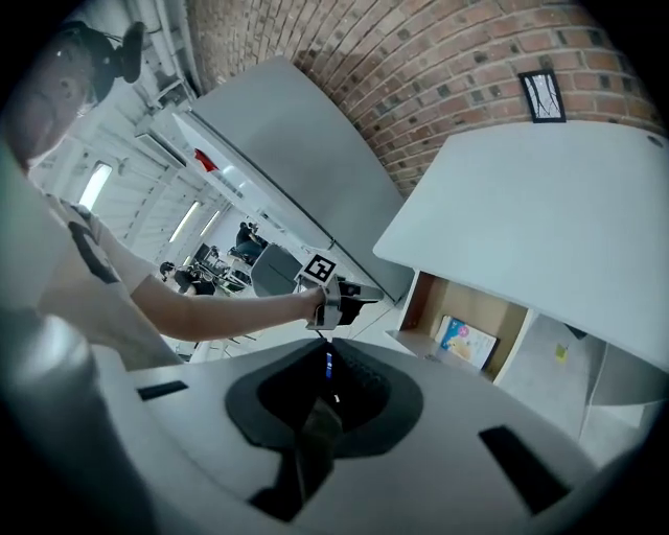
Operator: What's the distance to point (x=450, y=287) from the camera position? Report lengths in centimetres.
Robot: 40.7 centimetres
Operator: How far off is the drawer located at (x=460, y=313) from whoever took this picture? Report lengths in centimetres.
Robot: 36.2 centimetres
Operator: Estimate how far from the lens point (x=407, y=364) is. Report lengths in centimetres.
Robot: 6.8 centimetres
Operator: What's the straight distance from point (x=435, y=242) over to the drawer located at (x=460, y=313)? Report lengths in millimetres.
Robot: 264 millimetres
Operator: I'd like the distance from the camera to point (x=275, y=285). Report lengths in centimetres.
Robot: 121.6 centimetres
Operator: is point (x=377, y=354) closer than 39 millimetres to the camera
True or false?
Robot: false
